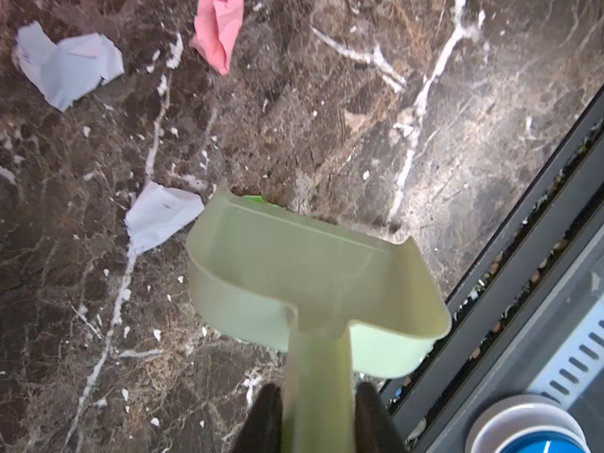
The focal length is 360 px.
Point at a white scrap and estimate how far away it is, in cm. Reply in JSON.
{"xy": [69, 67], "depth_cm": 22.8}
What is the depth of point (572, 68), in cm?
24.1
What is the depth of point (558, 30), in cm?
23.7
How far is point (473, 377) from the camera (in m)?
0.277
